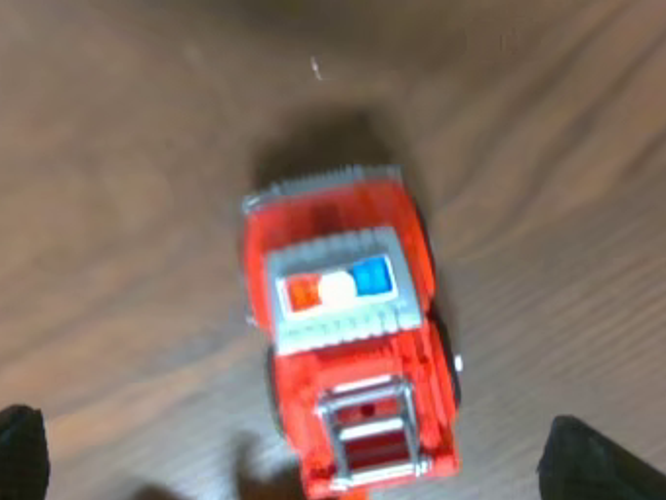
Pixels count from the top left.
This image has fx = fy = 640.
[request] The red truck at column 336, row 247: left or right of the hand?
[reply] Right!
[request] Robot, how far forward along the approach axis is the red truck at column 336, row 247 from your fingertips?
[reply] I'd say 8cm.
